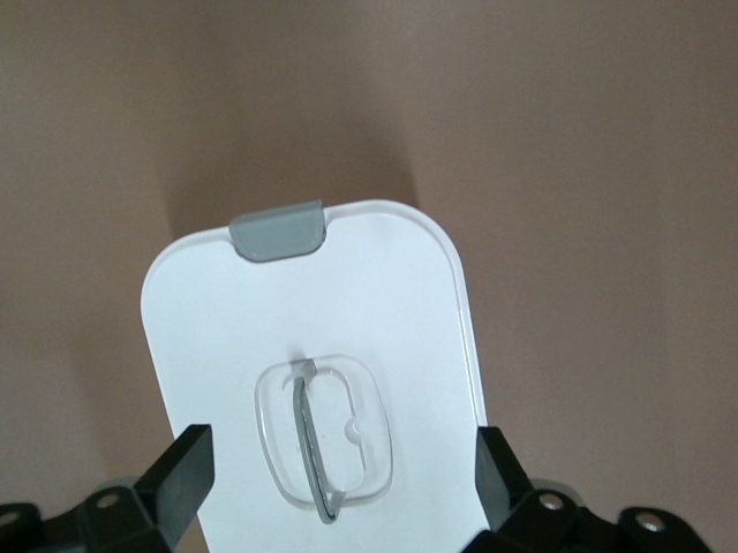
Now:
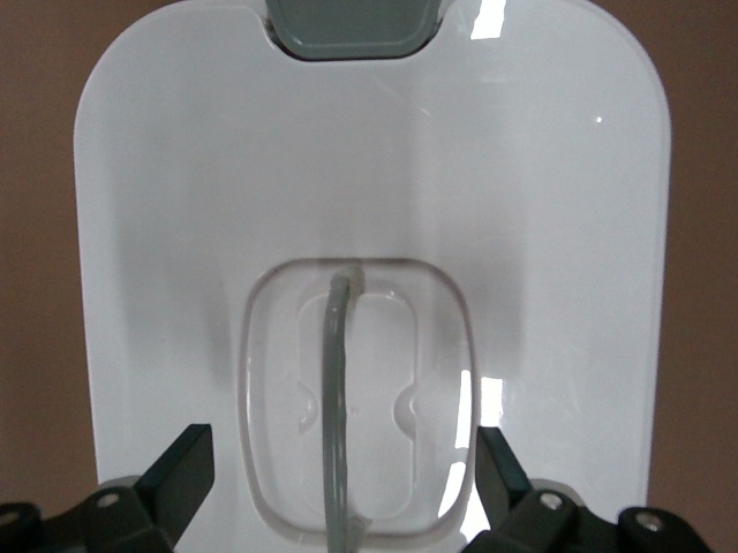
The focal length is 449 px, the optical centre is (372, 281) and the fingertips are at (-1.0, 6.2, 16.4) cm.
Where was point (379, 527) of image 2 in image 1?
[351, 494]
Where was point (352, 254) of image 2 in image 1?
[305, 357]
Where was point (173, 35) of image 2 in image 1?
[185, 261]
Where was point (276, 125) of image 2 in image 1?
[250, 297]
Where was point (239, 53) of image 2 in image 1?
[223, 264]
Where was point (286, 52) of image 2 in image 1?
[248, 259]
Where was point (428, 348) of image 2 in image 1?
[357, 397]
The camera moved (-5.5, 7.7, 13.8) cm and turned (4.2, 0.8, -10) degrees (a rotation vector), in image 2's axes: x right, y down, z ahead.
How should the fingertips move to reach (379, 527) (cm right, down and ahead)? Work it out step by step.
In image 1: (351, 494)
Lens distortion: small
With the camera's turn undone = (351, 494) rotated by (-4.2, -0.8, 10) degrees = (303, 528)
Shift in x = 303 - 379 = -76 px
Pixels from centre = 303 - 372 = -69 px
Depth = (focal length × move right - pixels from centre × move ahead) / shift = (449 × (-5.5) - (-69) × 13.8) / (-76) = (-2469.5 - (-952.2)) / (-76) = -1517.3 / (-76) = 20.0 cm
Right of the camera = (x - centre x) × depth / focal length = (379 - 372) × 20.0 / 449 = 0.3 cm
Down from the camera = (y - centre y) × depth / focal length = (527 - 281) × 20.0 / 449 = 11.0 cm
Offset = (right, down, depth) - fingertips = (0.3, 11.0, 20.0) - (-1.0, 6.2, 16.4) = (1.3, 4.8, 3.6) cm
If I closed now, would that point be between the fingertips? no
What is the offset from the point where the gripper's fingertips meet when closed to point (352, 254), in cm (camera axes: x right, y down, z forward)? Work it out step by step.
In image 1: (305, 357)
Lens distortion: small
With the camera's turn undone = (305, 357) rotated by (-4.2, -0.8, 10) degrees = (282, 378)
Shift in y = 378 - 254 = 124 px
Pixels from centre = 378 - 281 = 97 px
Depth = (focal length × move down - pixels from centre × move ahead) / shift = (449 × 7.7 - 97 × 13.8) / 124 = (3457.3 - 1338.6) / 124 = 2118.7 / 124 = 17.1 cm
Right of the camera = (x - centre x) × depth / focal length = (352 - 372) × 17.1 / 449 = -0.8 cm
Down from the camera = (y - centre y) × depth / focal length = (254 - 281) × 17.1 / 449 = -1.0 cm
Offset = (right, down, depth) - fingertips = (-0.8, -1.0, 17.1) - (-1.0, 6.2, 16.4) = (0.2, -7.2, 0.7) cm
If I closed now, would that point be between the fingertips? no
